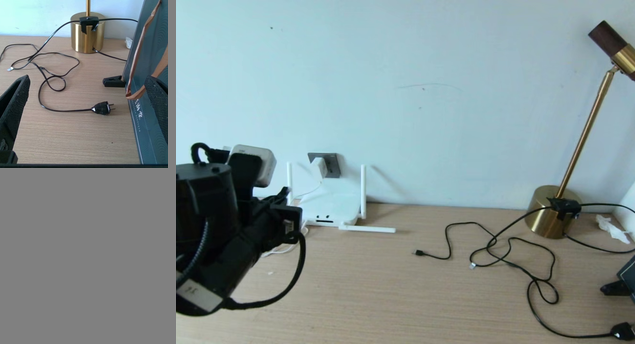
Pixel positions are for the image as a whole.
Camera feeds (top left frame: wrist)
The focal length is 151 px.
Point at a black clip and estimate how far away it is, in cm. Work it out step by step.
Location: (113, 81)
Endpoints: (102, 81), (123, 81)
Apparent size = 123 - 102 = 21 px
Physical size ~ 6.1 cm
Distance from the camera = focal length * physical size / apparent size = 151 * 6.1 / 21 = 43.9 cm
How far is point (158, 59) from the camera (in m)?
0.244
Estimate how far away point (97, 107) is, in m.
0.367
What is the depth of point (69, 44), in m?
0.594
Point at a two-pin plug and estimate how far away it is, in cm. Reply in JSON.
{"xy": [102, 108], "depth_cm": 36.6}
